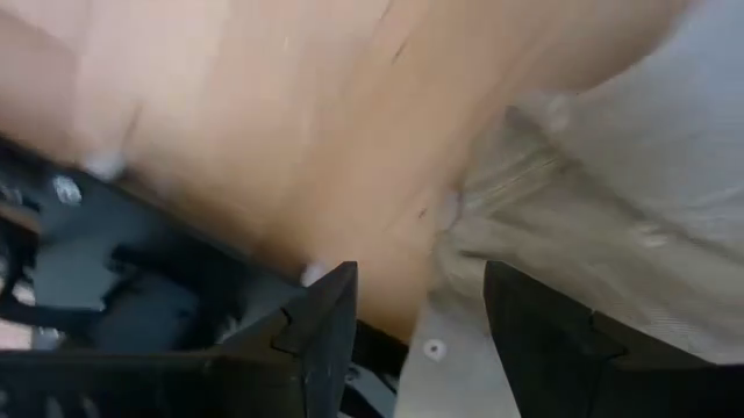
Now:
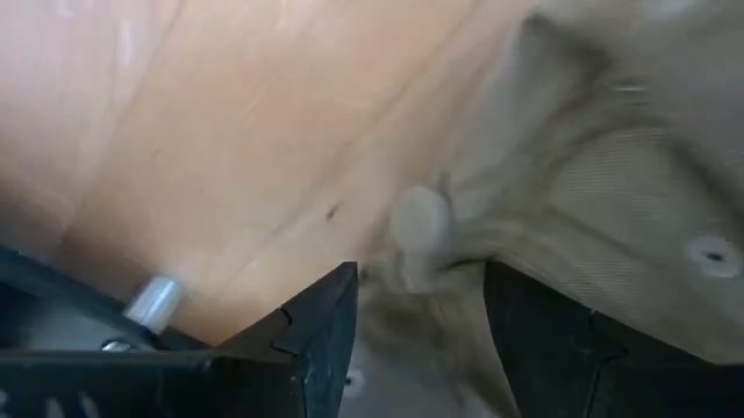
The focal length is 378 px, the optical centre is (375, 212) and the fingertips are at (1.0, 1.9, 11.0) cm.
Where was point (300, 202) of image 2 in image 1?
[400, 209]
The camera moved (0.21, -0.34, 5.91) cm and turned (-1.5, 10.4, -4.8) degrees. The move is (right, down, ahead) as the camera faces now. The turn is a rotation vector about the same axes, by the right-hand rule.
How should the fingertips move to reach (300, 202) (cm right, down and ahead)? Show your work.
Match in image 1: (400, 209)
Lens distortion: small
With the camera's turn undone = (400, 209) rotated by (1.5, -10.4, 4.8) degrees = (332, 198)
Shift in x = 332 - 300 = 32 px
Pixels from centre = 332 - 375 = -43 px
Depth = (focal length · move right - pixels from centre · move ahead) / shift = (378 · 0.21 - (-43) · 5.91) / 32 = (79.38 - (-254.13)) / 32 = 333.51 / 32 = 10.4 cm
Right of the camera = (x - centre x) · depth / focal length = (300 - 375) · 10.4 / 378 = -2.1 cm
Down from the camera = (y - centre y) · depth / focal length = (202 - 212) · 10.4 / 378 = -0.3 cm
Offset = (right, down, depth) - fingertips = (-2.1, -0.3, 10.4) - (1.0, 1.9, 11.0) = (-3.1, -2.2, -0.6) cm
Would the fingertips close on that exact spot? no
